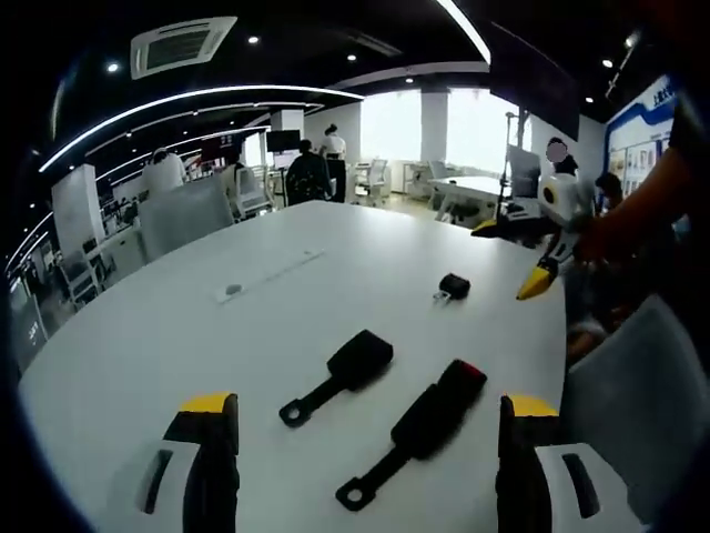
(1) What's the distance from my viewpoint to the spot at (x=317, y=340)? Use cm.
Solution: 33.5
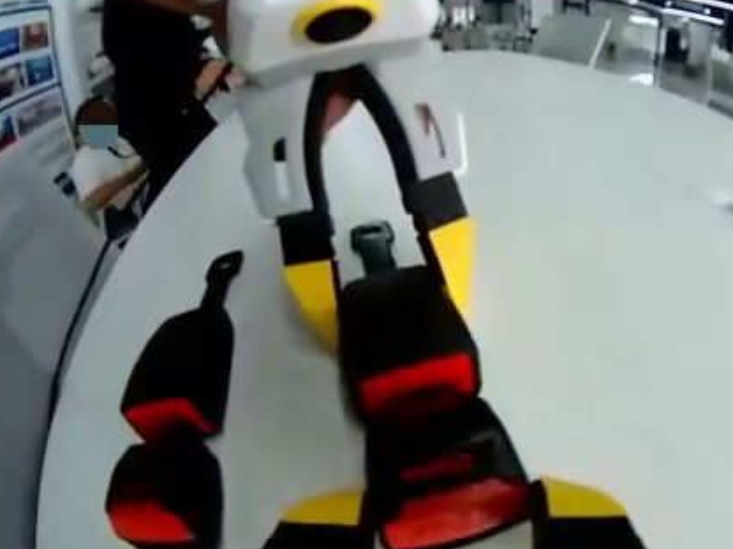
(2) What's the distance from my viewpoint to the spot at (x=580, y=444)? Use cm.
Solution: 11.6
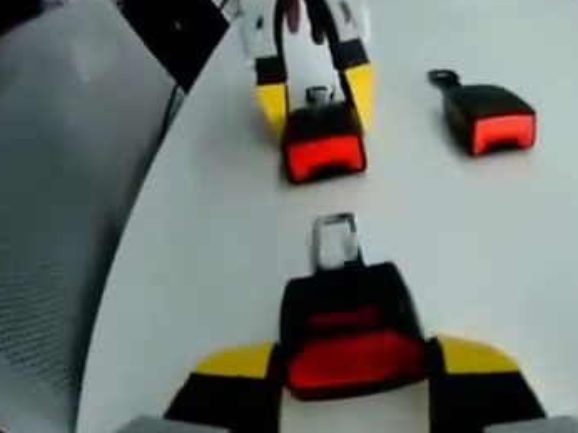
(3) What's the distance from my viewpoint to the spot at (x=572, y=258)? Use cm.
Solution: 12.8
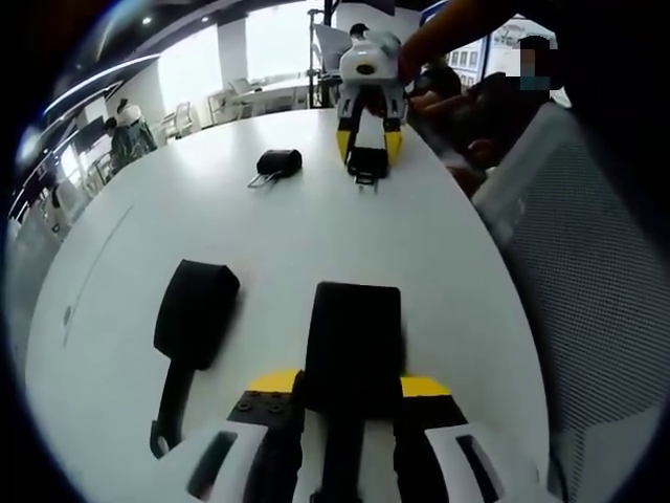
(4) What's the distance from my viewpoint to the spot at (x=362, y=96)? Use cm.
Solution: 25.5
